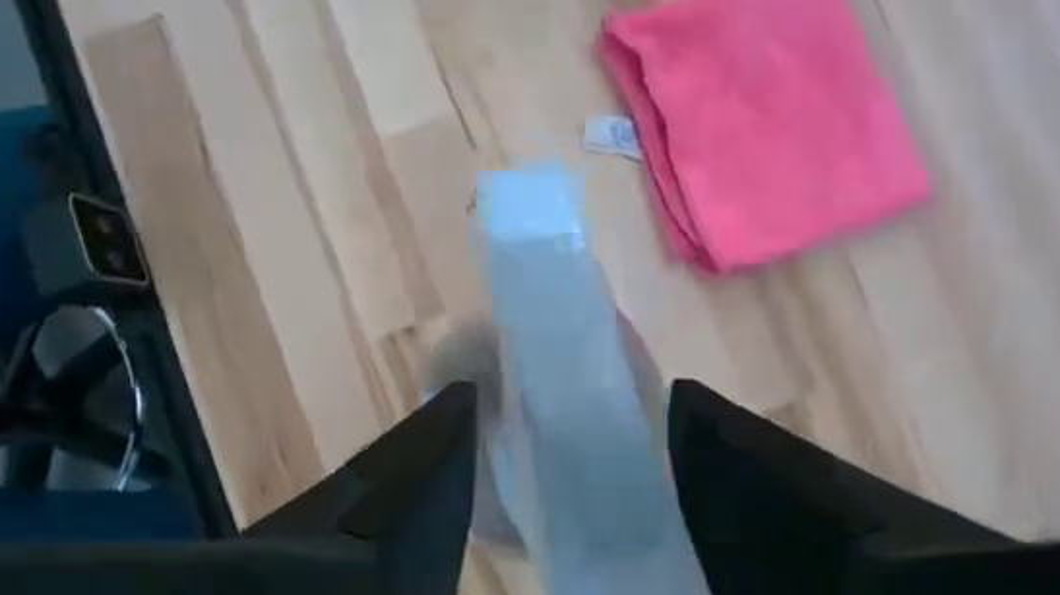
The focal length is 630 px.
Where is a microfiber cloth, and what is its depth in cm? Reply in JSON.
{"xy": [776, 136], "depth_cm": 32.7}
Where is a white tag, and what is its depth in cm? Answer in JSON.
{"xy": [611, 138], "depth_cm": 35.2}
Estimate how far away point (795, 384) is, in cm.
34.4
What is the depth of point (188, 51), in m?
0.346
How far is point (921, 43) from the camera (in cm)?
36.6
